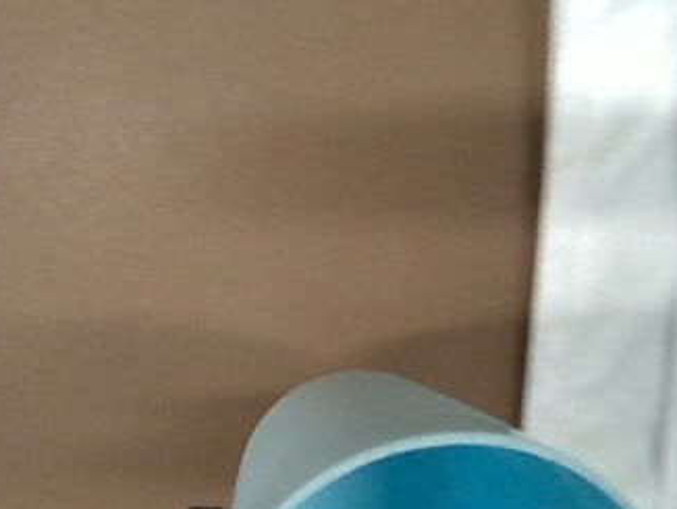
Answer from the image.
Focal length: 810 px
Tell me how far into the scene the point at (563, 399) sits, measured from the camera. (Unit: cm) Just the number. 24
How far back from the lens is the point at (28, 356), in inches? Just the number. 9
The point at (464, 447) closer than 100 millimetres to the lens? no
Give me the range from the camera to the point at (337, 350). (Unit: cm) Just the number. 24
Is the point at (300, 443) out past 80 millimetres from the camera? yes
